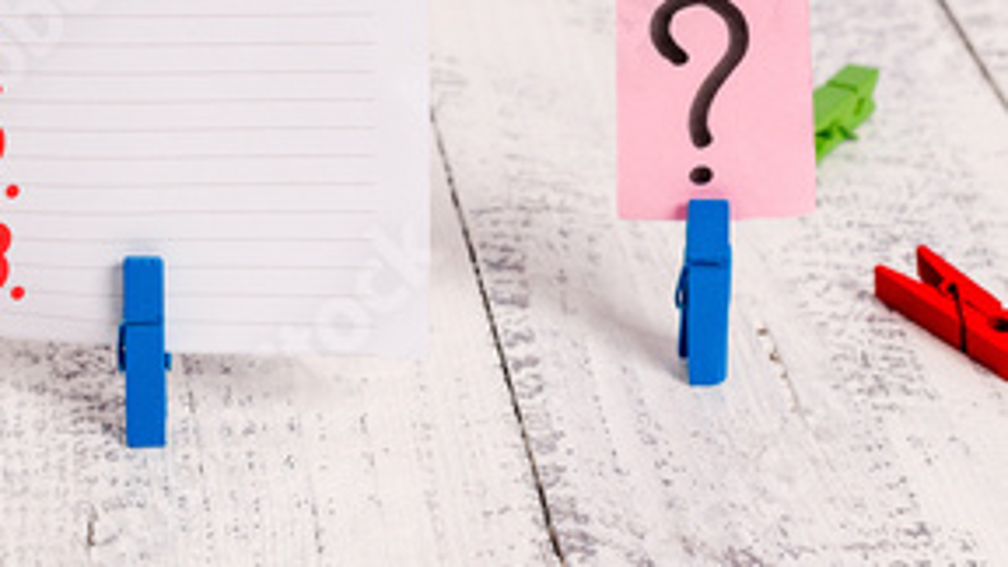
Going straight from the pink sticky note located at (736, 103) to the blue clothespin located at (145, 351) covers 11.8 cm.
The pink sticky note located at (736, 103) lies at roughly 69.2 cm from the camera.
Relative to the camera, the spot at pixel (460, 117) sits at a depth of 78.8 cm.
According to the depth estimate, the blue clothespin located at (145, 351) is 69.5 cm from the camera.
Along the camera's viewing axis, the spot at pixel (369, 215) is 69.3 cm out.
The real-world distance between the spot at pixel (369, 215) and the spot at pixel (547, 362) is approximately 5.3 cm.
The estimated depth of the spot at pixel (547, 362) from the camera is 71.9 cm.
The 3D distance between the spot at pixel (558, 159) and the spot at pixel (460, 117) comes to 2.5 cm.
